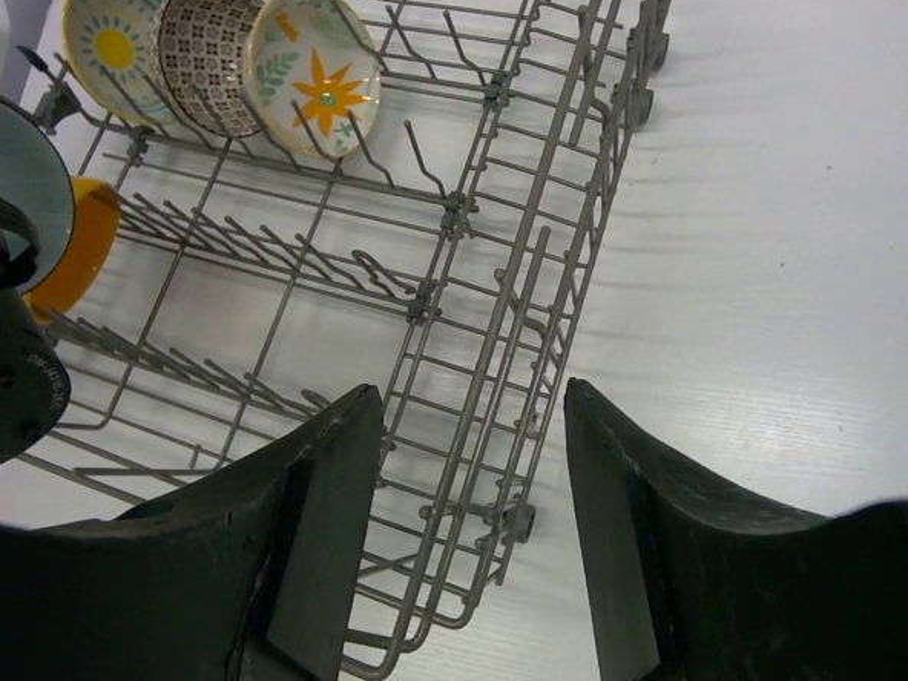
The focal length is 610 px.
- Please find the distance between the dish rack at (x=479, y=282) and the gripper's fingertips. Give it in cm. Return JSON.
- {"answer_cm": 31.3}
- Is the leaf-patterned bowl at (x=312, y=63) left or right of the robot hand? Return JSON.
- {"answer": "left"}
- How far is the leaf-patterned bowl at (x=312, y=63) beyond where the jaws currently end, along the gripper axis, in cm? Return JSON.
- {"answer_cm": 38.7}
